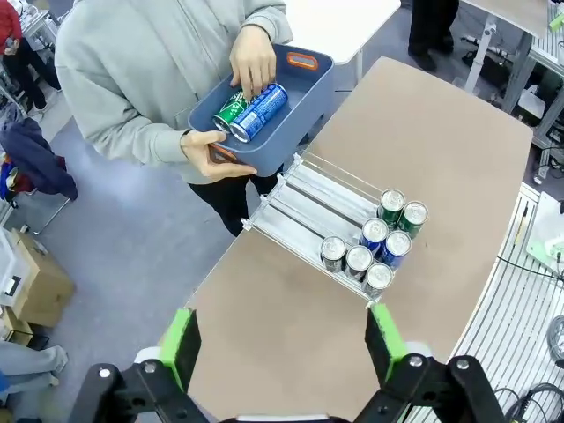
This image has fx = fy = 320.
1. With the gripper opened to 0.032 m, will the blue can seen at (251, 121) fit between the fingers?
no
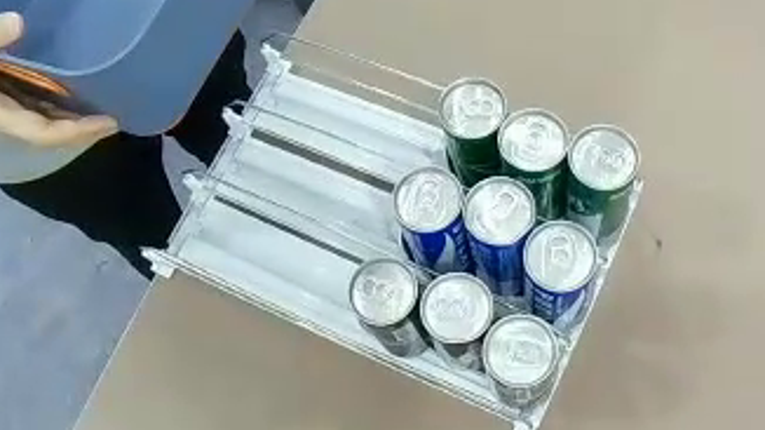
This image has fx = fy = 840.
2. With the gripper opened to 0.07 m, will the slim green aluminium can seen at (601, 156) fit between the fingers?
yes
